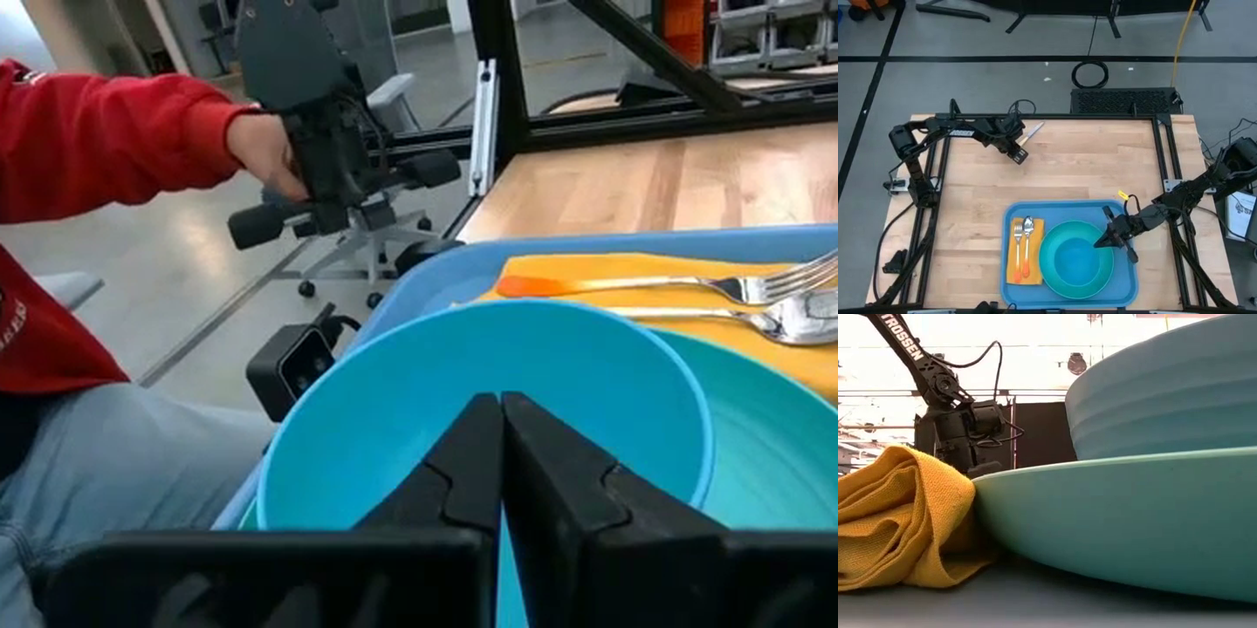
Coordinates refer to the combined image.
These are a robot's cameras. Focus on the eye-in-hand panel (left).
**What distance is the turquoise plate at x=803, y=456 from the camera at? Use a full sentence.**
The range from the camera to the turquoise plate at x=803, y=456 is 21.1 cm.

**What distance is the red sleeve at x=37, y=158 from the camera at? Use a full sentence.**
The range from the camera to the red sleeve at x=37, y=158 is 48.6 cm.

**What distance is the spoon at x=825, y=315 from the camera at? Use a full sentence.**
The range from the camera to the spoon at x=825, y=315 is 27.2 cm.

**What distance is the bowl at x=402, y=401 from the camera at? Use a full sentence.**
The range from the camera to the bowl at x=402, y=401 is 25.4 cm.

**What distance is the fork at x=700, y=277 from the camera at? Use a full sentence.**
The range from the camera to the fork at x=700, y=277 is 33.5 cm.

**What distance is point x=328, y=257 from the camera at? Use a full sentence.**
The range from the camera to point x=328, y=257 is 250.7 cm.

